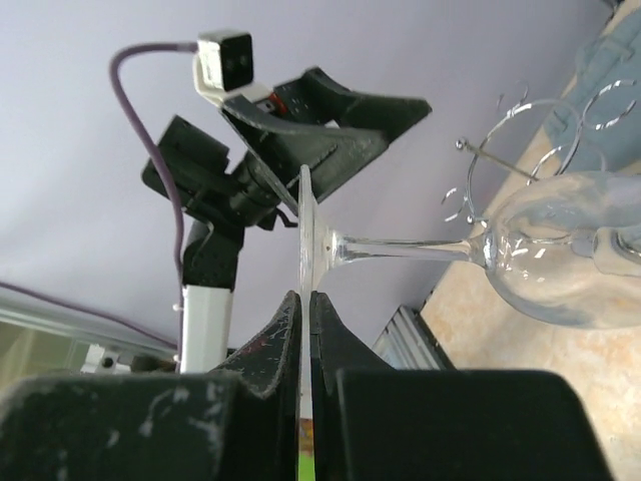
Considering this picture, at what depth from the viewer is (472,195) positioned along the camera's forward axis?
82.6 cm

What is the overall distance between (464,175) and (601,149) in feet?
0.916

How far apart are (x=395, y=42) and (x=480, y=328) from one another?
1.733 ft

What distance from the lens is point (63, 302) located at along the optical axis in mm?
796

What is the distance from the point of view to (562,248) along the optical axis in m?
0.147

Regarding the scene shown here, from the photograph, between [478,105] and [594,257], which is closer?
[594,257]

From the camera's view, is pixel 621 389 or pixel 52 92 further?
pixel 52 92

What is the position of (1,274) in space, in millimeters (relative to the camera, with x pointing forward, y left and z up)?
(749, 616, -58)

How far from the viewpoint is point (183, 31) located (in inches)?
24.49

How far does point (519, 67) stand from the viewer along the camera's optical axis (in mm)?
738

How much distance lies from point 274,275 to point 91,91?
47.0 centimetres

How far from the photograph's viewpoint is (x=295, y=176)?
0.941 ft

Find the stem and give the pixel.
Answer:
(401, 246)

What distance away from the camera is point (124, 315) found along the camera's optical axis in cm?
83.3

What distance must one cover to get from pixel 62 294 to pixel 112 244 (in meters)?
0.159

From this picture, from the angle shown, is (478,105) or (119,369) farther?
(119,369)

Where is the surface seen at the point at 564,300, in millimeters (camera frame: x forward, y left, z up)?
(146, -91, -21)

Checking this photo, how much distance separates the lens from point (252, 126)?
281 mm
